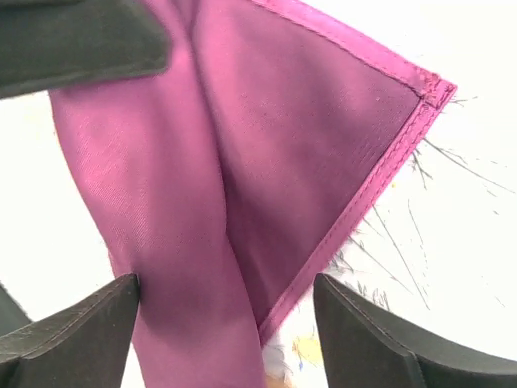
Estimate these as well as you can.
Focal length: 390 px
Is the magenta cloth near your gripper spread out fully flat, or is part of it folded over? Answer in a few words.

Part of it is folded over

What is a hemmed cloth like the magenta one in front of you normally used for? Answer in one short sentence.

It is normally used for wiping hands and mouths at meals or for covering a table setting.

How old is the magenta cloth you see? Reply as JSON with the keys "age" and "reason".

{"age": null, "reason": "The cloth's age can't be told from a photo."}

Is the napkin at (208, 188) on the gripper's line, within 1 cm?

No.

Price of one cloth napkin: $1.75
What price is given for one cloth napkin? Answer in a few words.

$1.75

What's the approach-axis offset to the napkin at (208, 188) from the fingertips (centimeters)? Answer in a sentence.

Ignoring sideways offset, the napkin at (208, 188) is ahead of the fingertips along the gripper's pointing direction by 3 cm.

